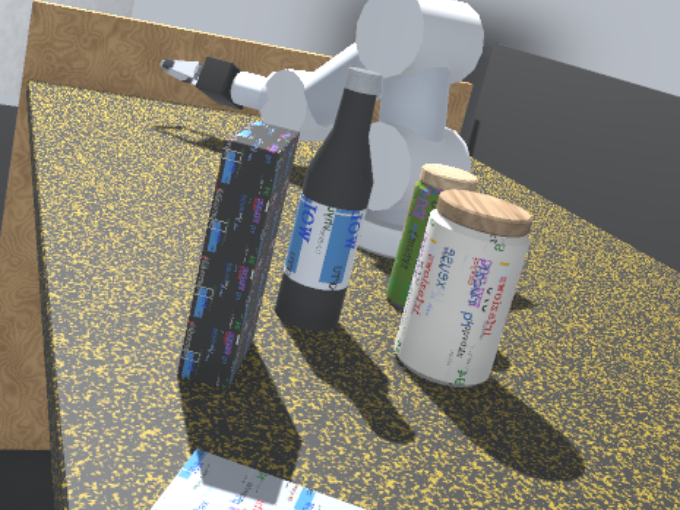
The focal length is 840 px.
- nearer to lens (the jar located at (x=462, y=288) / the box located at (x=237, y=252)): the box
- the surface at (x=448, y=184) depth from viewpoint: 80.1 cm
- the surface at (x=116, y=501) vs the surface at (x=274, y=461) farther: the surface at (x=274, y=461)
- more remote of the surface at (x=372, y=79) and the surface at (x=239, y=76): the surface at (x=239, y=76)
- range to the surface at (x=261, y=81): 128.6 cm
